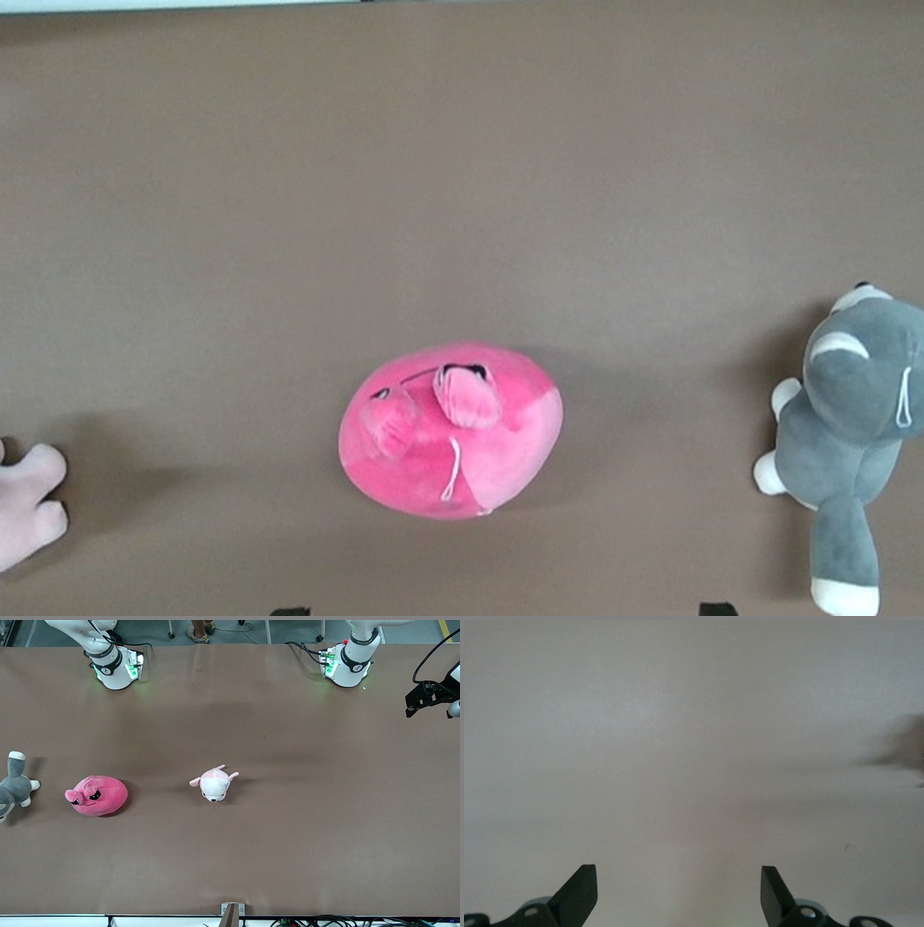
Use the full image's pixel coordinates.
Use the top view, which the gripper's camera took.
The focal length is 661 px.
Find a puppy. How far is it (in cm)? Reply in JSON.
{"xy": [26, 499], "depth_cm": 59.5}
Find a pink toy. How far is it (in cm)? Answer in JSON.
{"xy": [451, 431], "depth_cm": 48.1}
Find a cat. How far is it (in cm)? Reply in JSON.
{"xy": [868, 427], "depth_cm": 50.7}
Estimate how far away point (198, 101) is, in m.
0.63
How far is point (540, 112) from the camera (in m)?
0.63
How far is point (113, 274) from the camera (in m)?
0.64
